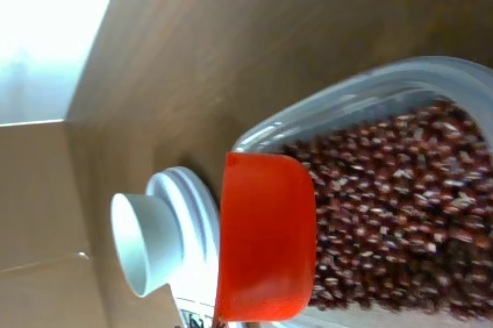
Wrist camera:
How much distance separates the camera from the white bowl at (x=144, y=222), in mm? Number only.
384
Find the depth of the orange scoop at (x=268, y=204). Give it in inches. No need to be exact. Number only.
5
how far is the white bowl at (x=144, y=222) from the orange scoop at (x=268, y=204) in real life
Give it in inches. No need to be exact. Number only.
11
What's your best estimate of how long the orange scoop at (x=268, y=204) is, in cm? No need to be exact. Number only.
6
